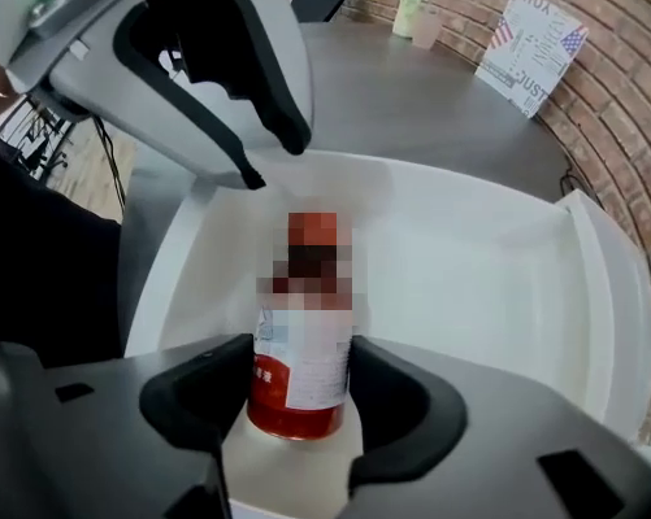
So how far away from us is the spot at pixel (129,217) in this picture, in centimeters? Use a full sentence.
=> The depth of the spot at pixel (129,217) is 13.6 centimeters.
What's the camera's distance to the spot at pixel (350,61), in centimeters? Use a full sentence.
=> The camera sees the spot at pixel (350,61) at a depth of 27.1 centimeters.
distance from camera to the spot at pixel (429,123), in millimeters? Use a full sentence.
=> The spot at pixel (429,123) sits 214 millimeters from the camera.
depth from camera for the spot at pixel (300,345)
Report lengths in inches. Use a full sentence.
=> The distance from the camera to the spot at pixel (300,345) is 3.0 inches.
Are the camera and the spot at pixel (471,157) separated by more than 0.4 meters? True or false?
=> false
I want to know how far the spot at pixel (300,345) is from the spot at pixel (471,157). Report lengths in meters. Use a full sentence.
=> Taking depth into account, the spot at pixel (300,345) and the spot at pixel (471,157) are 0.281 meters apart.
